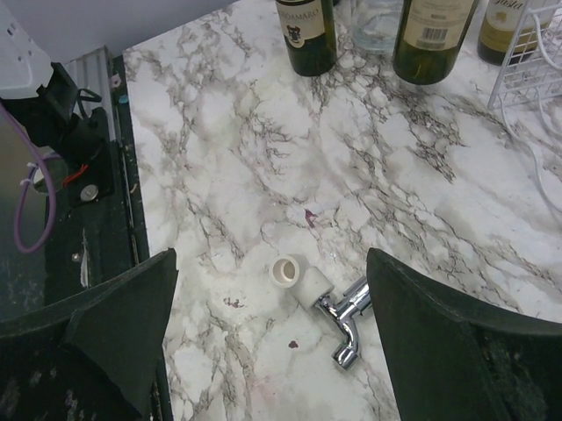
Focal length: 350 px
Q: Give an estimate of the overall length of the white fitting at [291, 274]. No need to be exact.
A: Approx. 6 cm
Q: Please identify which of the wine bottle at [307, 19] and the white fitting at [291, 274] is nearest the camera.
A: The white fitting
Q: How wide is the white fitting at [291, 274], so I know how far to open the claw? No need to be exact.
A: Approx. 3 cm
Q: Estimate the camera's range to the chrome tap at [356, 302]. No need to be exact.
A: Approx. 33 cm
